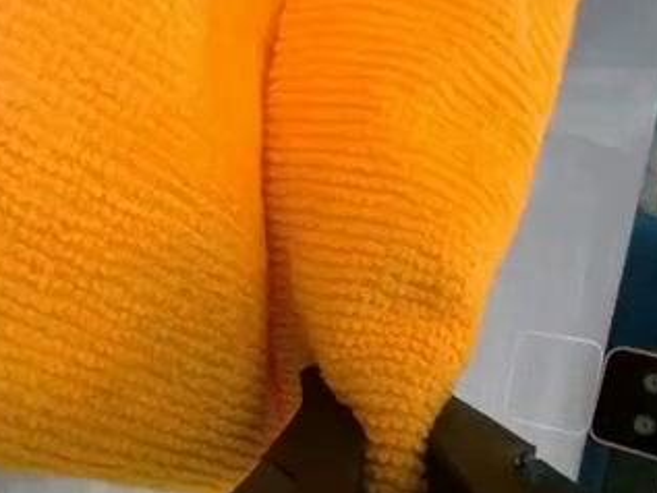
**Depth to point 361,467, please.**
About 7.5 centimetres.

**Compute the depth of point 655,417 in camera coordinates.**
About 28.4 centimetres.

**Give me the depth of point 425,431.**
About 8.1 centimetres.

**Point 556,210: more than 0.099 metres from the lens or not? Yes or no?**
Yes.

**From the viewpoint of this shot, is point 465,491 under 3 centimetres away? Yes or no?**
No.

